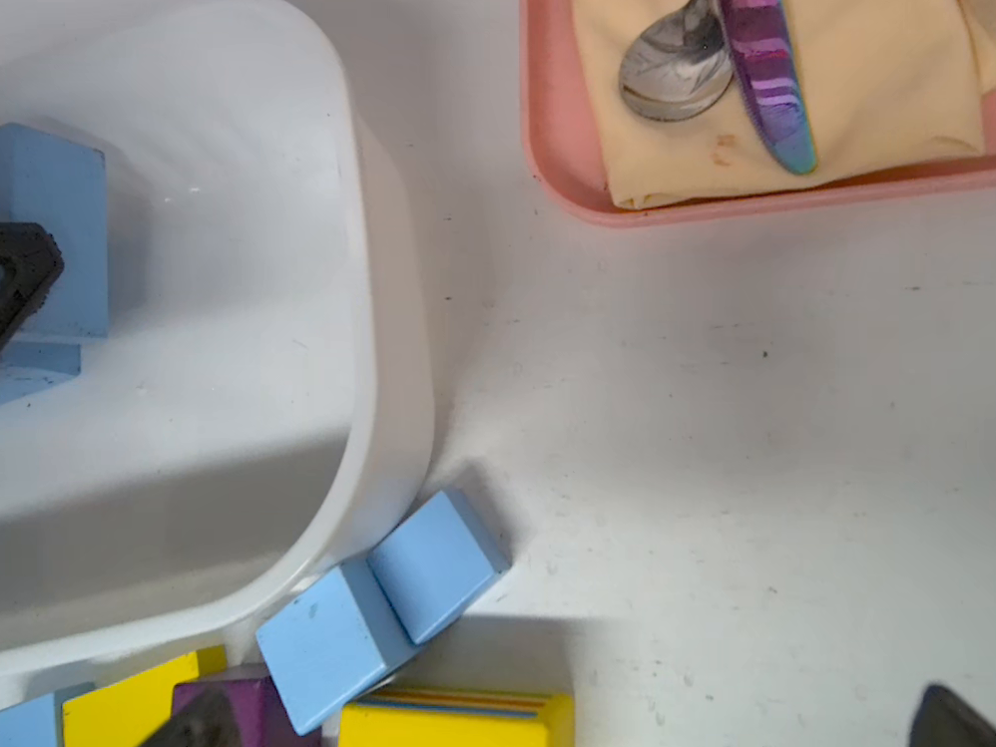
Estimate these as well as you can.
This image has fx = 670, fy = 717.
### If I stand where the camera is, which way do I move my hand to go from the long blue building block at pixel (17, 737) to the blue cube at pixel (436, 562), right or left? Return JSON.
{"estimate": "right"}

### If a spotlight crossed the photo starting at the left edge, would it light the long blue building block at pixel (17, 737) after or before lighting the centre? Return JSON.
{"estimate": "before"}

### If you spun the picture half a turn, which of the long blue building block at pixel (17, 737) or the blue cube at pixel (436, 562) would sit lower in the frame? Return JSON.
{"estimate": "the blue cube"}

